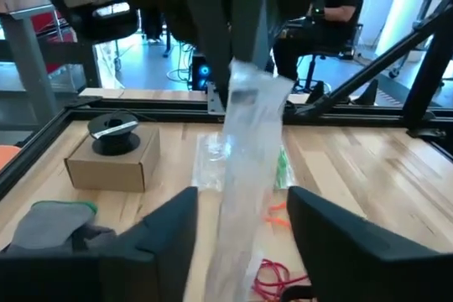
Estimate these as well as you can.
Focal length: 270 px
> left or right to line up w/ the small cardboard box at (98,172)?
Left, that's it.
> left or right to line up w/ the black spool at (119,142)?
Left, that's it.
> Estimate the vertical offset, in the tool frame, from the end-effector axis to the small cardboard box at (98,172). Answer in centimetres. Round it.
Shift 10 cm down.
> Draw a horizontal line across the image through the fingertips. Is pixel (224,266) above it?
No.
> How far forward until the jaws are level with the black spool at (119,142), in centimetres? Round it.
Roughly 26 cm ahead of the tips.
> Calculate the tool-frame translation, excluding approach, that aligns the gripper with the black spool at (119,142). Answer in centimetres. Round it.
Shift 15 cm left and 6 cm down.
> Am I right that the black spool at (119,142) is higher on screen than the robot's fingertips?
Yes.
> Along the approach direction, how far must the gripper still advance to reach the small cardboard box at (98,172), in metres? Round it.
Approximately 0.24 m.
